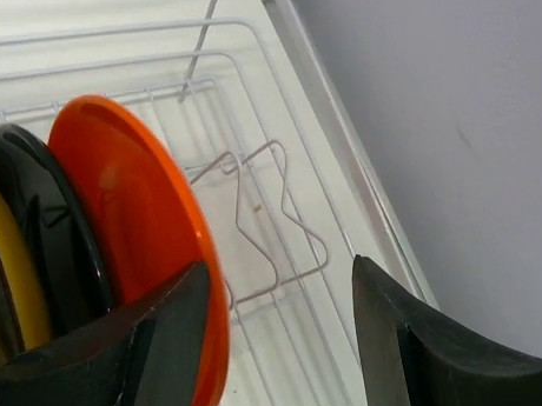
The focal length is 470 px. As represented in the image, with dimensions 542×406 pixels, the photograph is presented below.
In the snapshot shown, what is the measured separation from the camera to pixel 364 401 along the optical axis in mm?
342

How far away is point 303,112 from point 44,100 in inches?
7.77

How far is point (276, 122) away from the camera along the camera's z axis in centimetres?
38.5

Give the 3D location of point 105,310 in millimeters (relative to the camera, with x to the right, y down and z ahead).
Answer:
(-55, 36, 158)

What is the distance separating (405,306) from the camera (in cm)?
9.8

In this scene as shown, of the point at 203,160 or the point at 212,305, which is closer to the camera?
the point at 212,305

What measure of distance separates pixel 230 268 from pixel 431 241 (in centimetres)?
19.3

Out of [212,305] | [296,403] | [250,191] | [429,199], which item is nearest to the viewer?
[212,305]

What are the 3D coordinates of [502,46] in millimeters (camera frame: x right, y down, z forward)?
(158, -107, 308)

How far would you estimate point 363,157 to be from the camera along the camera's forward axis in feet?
1.39

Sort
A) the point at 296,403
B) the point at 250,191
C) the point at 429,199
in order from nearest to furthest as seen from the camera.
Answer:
1. the point at 296,403
2. the point at 250,191
3. the point at 429,199

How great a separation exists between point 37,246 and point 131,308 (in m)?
0.09

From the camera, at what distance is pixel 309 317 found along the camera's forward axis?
1.137 ft

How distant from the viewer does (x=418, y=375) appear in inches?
2.53

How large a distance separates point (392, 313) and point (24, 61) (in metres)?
0.32

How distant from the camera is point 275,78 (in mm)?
393

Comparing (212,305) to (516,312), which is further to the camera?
(516,312)

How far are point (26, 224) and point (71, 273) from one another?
29 millimetres

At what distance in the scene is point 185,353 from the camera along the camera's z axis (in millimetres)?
114

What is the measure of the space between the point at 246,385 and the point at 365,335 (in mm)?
222

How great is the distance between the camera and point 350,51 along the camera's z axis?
0.43 meters

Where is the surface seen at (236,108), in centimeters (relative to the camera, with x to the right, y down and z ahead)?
(-2.7, -7.5, 37.4)

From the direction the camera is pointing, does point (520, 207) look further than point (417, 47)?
No
